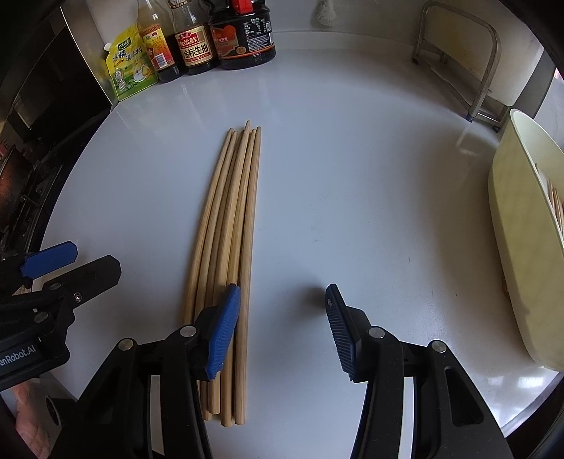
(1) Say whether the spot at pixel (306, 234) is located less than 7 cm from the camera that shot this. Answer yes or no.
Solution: No
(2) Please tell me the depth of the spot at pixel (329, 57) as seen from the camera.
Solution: 27.1 cm
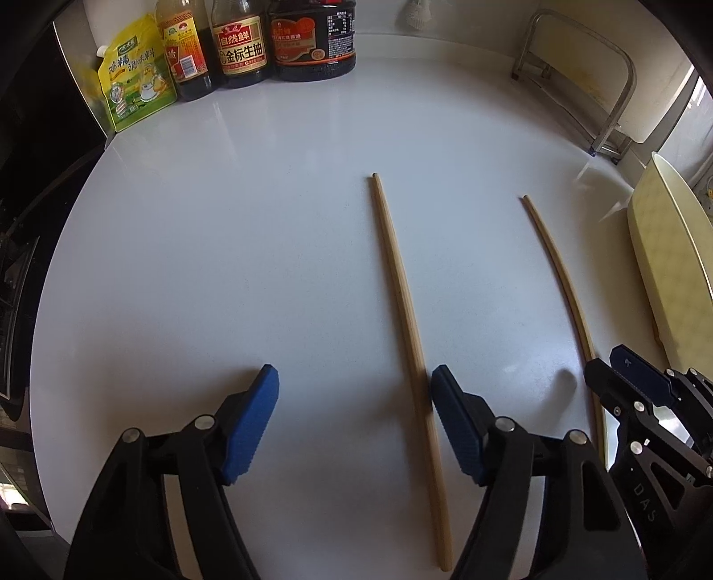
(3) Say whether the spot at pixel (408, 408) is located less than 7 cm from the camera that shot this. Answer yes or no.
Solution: No
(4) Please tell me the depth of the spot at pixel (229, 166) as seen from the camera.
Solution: 18.0 cm
